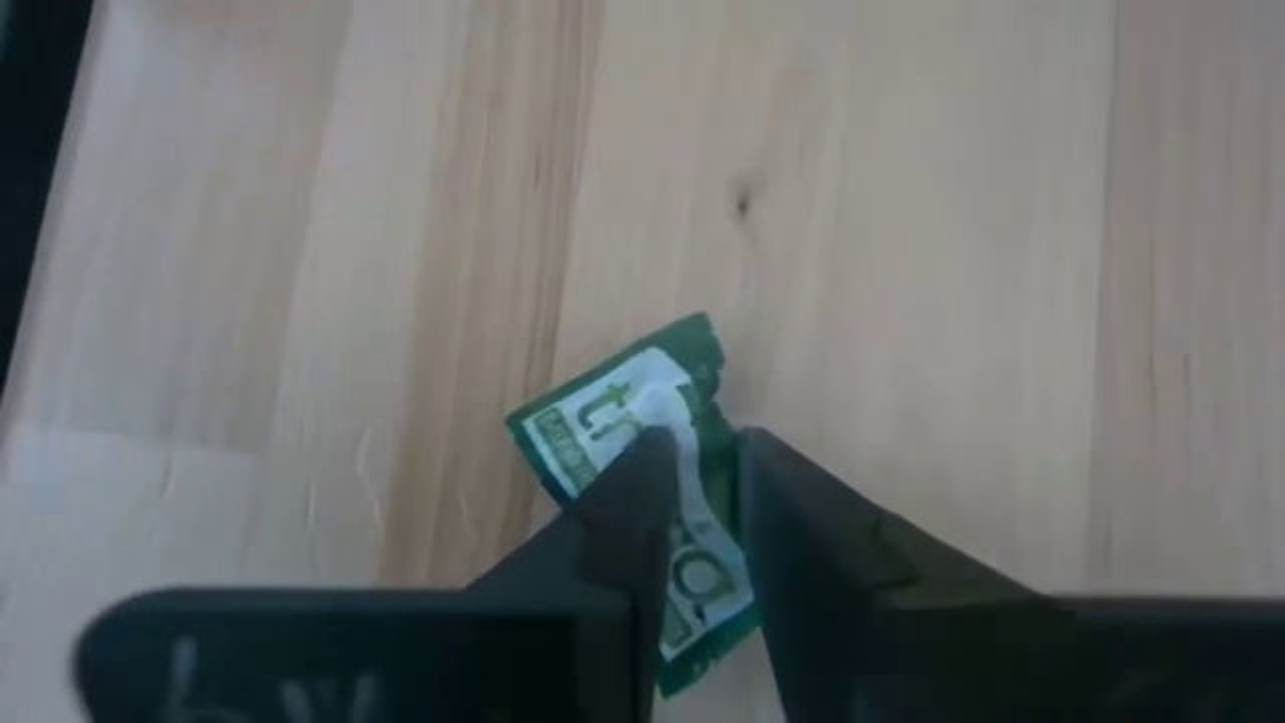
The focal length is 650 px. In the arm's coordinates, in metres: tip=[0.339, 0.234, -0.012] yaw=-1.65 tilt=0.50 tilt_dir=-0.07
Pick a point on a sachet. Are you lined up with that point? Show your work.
Sachet: at (693, 485)
Spot straight below the gripper: (704, 471)
Offset right in the image ~ -0.002 m
Offset up in the image ~ -0.001 m
Image right, in the arm's axes = (cos(yaw), sin(yaw)) = (cos(-1.65), sin(-1.65)) = (-0.079, -0.997)
Image up, in the arm's axes = (-sin(yaw), cos(yaw)) = (0.997, -0.079)
Move = offset right * image right + offset up * image up = -0.002 * (-0.079, -0.997) + (-0.001) * (0.997, -0.079) = (-0.001, 0.002) m
Goal = tip + move = (0.339, 0.234) + (-0.001, 0.002) = (0.338, 0.236) m
Length of the move = sqrt((-0.001)**2 + 0.002**2) = 0.002 m
Lined up (within 0.02 m)? 0.002 < 0.02, so yes
